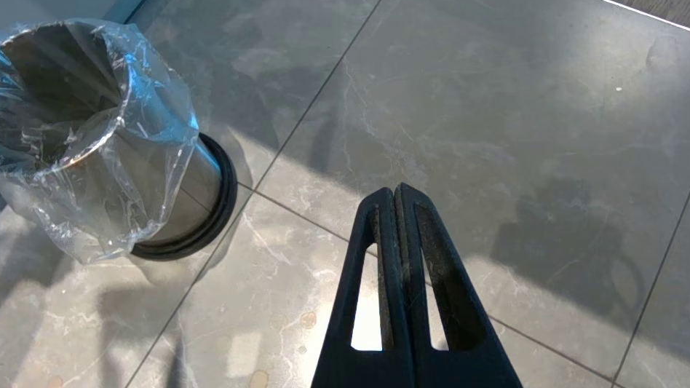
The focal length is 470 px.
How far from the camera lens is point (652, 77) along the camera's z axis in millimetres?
736

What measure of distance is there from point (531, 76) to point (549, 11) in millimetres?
134

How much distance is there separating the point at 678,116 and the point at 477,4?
370 mm

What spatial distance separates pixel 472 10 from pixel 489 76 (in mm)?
134

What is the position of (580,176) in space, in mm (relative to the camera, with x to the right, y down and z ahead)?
(353, -26, 693)

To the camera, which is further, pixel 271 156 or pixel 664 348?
pixel 271 156

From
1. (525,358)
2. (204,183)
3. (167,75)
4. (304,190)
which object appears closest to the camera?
(167,75)

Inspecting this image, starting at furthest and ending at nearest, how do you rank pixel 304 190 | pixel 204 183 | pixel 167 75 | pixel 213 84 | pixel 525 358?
1. pixel 213 84
2. pixel 304 190
3. pixel 204 183
4. pixel 525 358
5. pixel 167 75

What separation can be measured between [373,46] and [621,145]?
1.407ft

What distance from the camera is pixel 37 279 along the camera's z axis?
74.0 cm

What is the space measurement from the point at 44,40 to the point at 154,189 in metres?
0.208

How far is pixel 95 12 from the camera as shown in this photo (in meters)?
0.756

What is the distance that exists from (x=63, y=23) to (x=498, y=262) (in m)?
0.615

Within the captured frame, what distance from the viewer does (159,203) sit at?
1.806 ft

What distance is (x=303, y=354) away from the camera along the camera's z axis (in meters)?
0.652

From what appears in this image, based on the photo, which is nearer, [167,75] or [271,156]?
[167,75]

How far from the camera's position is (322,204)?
2.394ft

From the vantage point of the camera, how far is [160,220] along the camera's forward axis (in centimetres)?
55.7

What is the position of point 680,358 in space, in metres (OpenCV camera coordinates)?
(0.446, 0.218, 0.593)

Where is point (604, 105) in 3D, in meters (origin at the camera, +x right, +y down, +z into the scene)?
(0.407, -0.138, 0.729)

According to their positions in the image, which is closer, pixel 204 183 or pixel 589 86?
pixel 204 183

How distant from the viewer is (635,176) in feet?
2.241

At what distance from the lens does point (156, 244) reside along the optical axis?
70.1 centimetres
